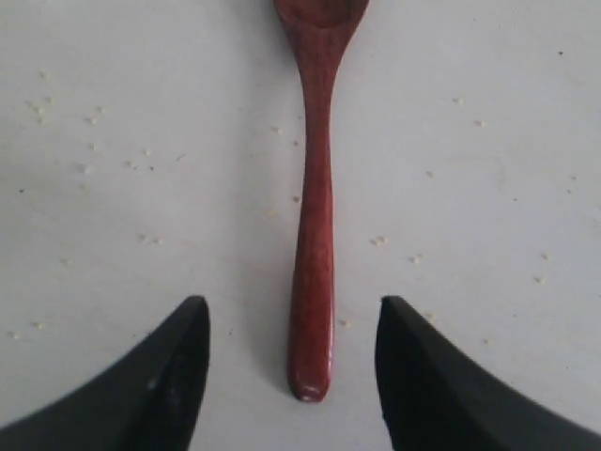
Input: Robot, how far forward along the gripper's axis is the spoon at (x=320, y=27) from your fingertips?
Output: roughly 86 millimetres
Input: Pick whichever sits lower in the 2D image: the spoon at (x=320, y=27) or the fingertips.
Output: the fingertips
